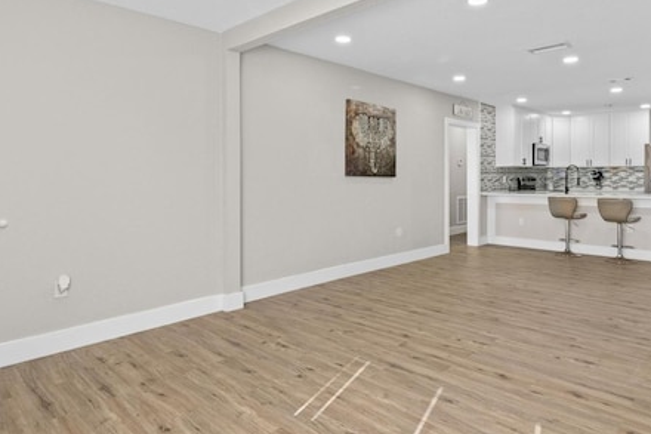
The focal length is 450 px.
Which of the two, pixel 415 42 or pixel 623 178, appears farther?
pixel 623 178

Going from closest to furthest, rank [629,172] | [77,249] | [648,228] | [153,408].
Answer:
[153,408] < [77,249] < [648,228] < [629,172]

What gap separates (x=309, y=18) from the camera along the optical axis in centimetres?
334

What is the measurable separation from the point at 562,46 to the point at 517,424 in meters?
3.81

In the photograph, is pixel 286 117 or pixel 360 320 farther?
pixel 286 117

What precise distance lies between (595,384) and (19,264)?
12.6 ft

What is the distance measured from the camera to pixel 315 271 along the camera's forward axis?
17.2 feet

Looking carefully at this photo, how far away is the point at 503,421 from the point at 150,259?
3005 millimetres

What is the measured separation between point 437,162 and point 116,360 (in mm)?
5001

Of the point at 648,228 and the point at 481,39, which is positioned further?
the point at 648,228

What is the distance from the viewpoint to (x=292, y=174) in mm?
4962

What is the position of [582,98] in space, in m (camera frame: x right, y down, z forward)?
(4.35, -2.01, 7.12)

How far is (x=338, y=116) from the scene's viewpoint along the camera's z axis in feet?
17.7

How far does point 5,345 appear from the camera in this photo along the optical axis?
3.35 metres

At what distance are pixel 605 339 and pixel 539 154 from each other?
626 cm

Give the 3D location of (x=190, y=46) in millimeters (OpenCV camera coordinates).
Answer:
(-1187, -1520, 4106)

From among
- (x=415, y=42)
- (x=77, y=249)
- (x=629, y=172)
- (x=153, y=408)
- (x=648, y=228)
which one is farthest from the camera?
(x=629, y=172)

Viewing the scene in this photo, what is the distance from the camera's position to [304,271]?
16.9 ft

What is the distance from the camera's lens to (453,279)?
532 cm

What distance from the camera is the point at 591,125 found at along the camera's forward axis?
341 inches

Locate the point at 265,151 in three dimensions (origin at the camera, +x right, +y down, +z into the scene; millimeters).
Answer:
(-599, -677, 4717)

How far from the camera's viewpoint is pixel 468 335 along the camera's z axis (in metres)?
3.45

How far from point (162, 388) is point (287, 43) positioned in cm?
333
